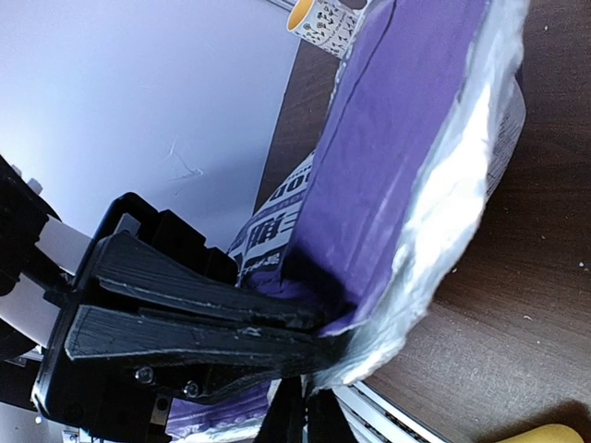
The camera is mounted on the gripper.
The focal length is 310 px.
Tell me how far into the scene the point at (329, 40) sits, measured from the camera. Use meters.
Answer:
~0.447 m
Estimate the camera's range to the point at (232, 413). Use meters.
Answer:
~0.111 m
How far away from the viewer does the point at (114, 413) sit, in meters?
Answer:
~0.086 m
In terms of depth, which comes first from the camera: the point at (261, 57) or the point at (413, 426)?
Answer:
the point at (413, 426)
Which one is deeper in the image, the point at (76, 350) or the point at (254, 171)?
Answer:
the point at (254, 171)
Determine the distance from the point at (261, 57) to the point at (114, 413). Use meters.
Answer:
~0.805 m
